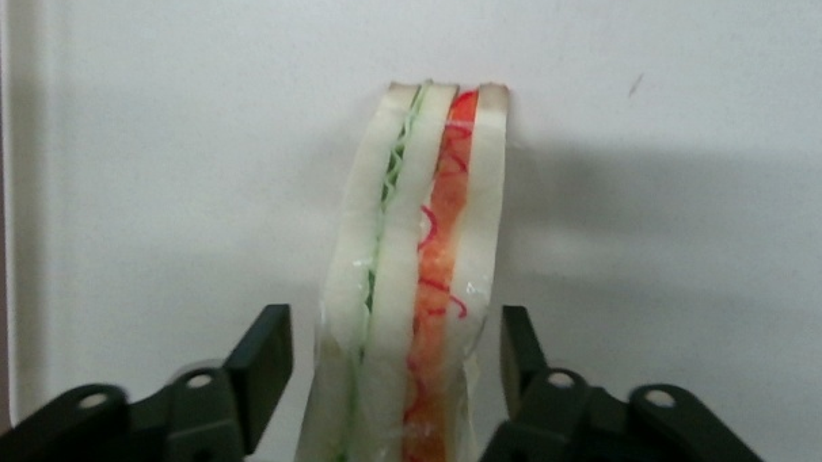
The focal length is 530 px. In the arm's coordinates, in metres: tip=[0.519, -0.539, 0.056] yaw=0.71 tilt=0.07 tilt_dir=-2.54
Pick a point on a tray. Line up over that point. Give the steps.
Tray: at (212, 18)
Spot straight below the gripper: (398, 325)
Offset right in the image ≈ -0.078 m
Offset up in the image ≈ 0.100 m
Image right, in the arm's axes = (cos(yaw), sin(yaw)) = (cos(0.71), sin(0.71)) = (0.758, 0.652)
Image up, in the arm's axes = (-sin(yaw), cos(yaw)) = (-0.652, 0.758)
Move = offset right * image right + offset up * image up = -0.078 * (0.758, 0.652) + 0.100 * (-0.652, 0.758) = (-0.124, 0.025) m
Goal = tip + move = (0.519, -0.539) + (-0.124, 0.025) = (0.395, -0.514) m
Distance to move = sqrt((-0.124)^2 + 0.025^2) = 0.126 m
Lined up before the move (within 0.02 m)? 0.126 >= 0.02, so no
